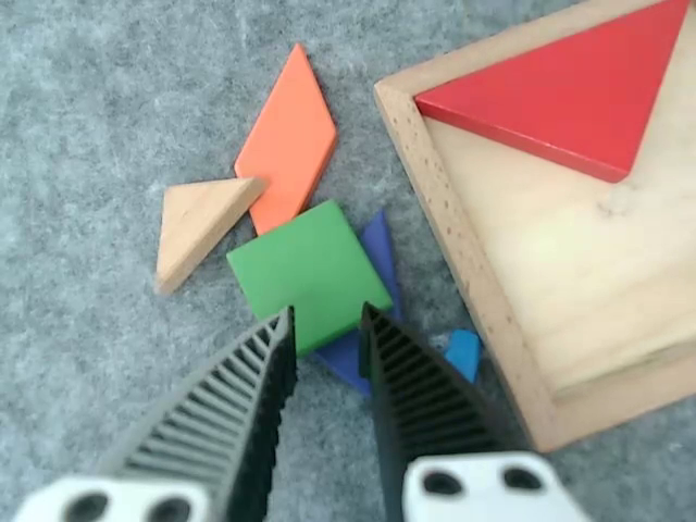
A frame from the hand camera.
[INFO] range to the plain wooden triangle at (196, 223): 153 mm
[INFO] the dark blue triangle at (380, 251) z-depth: 147 mm
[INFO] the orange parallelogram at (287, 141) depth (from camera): 157 mm
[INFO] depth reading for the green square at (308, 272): 137 mm
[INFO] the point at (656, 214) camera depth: 151 mm
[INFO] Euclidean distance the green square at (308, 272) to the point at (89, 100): 105 mm
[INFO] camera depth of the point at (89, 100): 173 mm
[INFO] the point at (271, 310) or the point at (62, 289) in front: The point at (271, 310)
